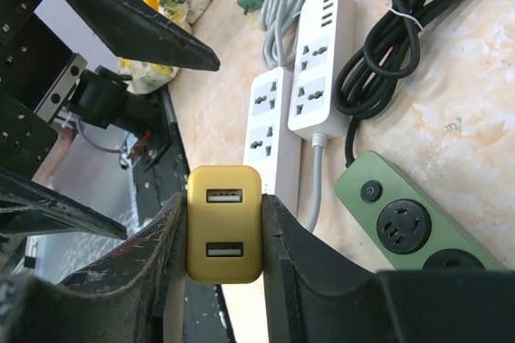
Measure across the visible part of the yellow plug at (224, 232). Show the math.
Actual size ≈ 3.9 cm
Opposite edges: (224, 165), (224, 283)
Size in the image = 283 - 165 = 118 px
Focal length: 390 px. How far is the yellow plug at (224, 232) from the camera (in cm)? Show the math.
Depth = focal length · actual size / size in the image = 390 · 3.9 / 118 = 12.9 cm
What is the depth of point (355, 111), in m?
0.328
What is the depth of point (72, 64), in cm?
22.2
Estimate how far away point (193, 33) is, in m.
0.698
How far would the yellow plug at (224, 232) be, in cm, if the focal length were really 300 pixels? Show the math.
Depth = focal length · actual size / size in the image = 300 · 3.9 / 118 = 9.9 cm
